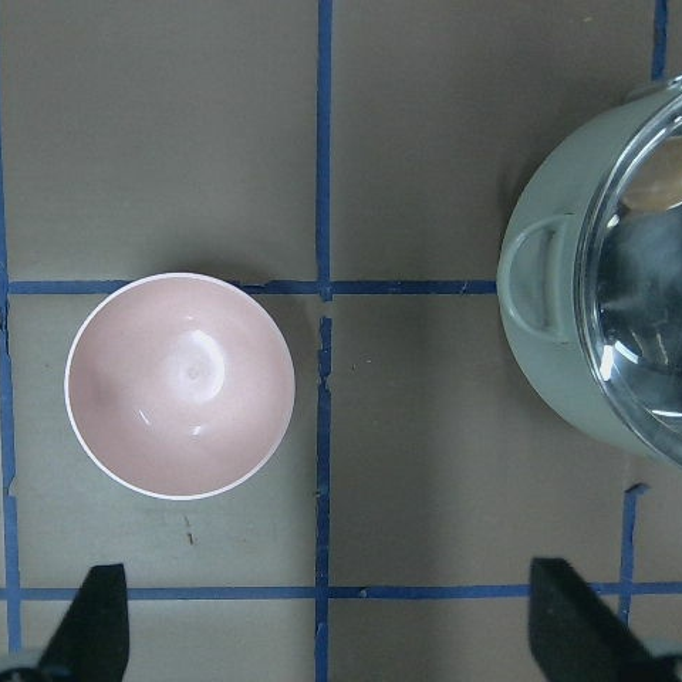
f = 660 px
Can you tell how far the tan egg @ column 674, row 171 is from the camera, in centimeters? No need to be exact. 41 centimeters
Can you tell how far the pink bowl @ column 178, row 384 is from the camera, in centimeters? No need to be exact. 49 centimeters
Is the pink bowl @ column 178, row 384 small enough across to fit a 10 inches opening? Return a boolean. true
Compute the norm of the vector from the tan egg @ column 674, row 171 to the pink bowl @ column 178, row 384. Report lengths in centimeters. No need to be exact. 36 centimeters
